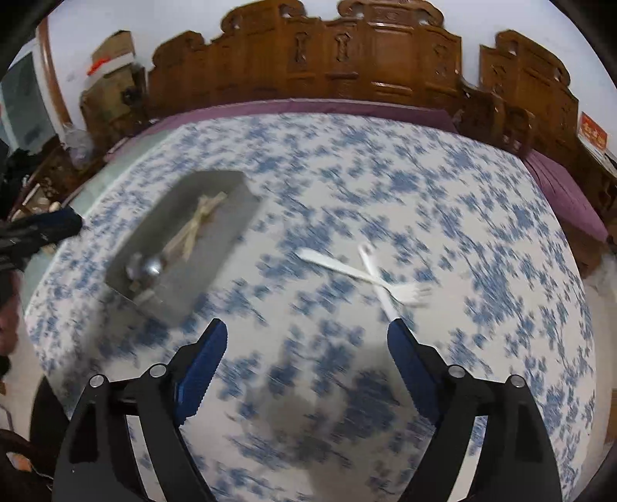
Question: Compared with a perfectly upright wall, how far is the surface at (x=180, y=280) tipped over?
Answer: ~0°

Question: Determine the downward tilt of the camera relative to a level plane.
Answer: ~51°

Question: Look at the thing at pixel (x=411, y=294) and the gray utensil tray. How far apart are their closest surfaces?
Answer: ~7.7 cm

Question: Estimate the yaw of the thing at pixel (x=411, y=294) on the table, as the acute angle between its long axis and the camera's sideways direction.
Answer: ~24°

